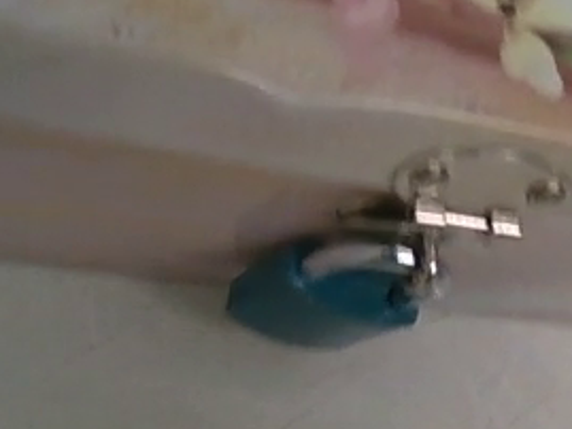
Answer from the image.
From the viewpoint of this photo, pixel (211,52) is 3.4 inches away.
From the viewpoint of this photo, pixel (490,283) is 5.9 inches away.
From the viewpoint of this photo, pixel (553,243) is 4.8 inches away.
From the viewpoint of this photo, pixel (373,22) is 3.6 inches away.
